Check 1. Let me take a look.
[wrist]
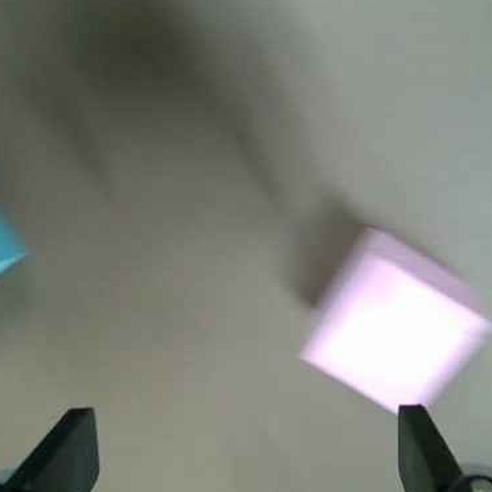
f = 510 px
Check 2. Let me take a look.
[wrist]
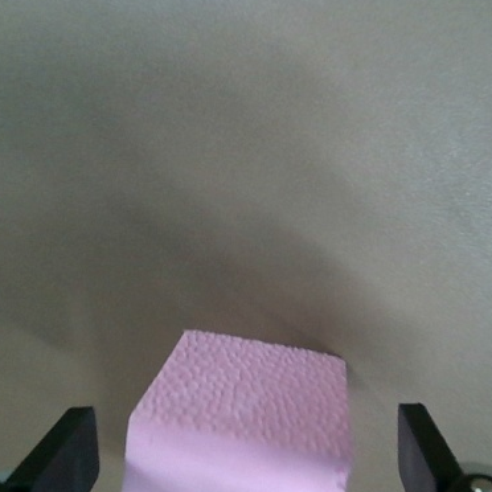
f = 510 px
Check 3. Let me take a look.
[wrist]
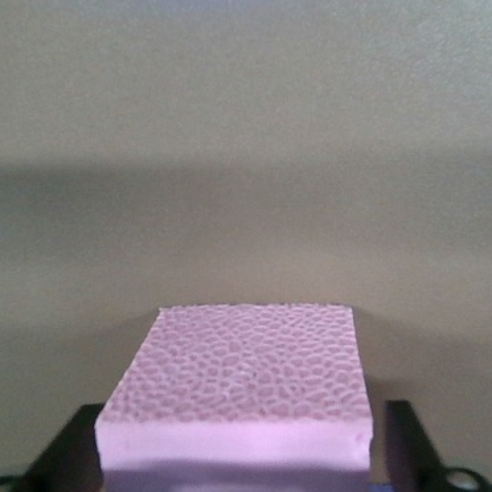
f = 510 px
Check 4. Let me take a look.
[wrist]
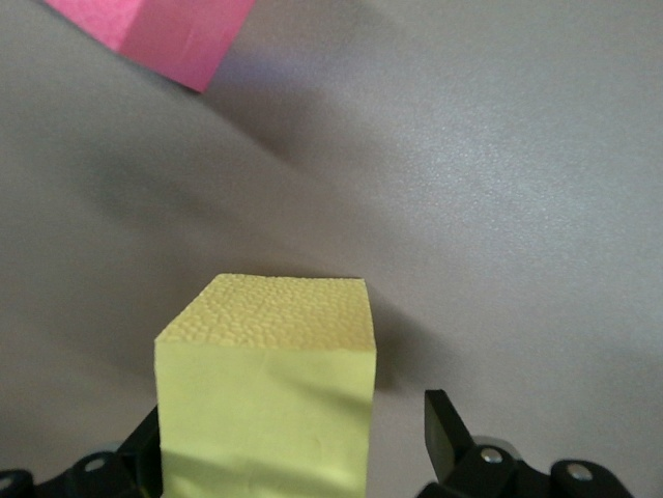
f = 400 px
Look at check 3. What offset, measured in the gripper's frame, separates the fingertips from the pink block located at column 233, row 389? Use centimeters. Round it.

Left: 0 centimeters, up: 3 centimeters, back: 4 centimeters

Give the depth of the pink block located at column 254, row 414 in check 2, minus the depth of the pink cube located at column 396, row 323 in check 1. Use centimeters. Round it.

-9 centimeters

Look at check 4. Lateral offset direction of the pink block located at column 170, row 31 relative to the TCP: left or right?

Left

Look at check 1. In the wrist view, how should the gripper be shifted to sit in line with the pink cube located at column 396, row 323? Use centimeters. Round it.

Right: 6 centimeters, up: 1 centimeter

